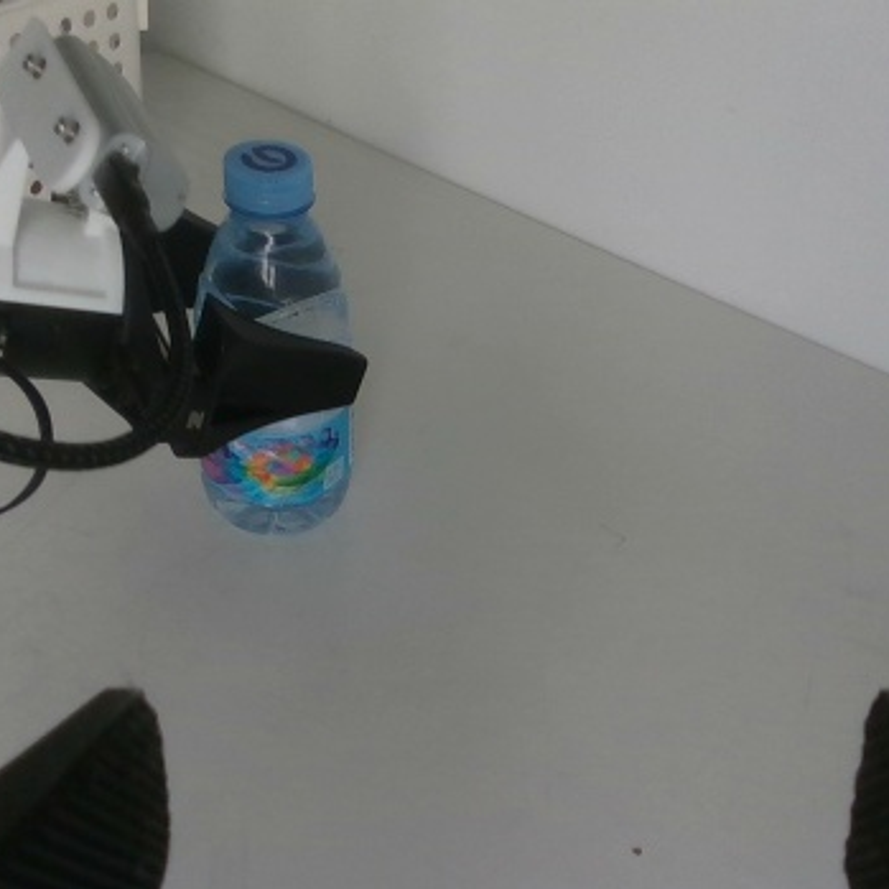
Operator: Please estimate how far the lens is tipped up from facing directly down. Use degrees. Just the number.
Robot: 50
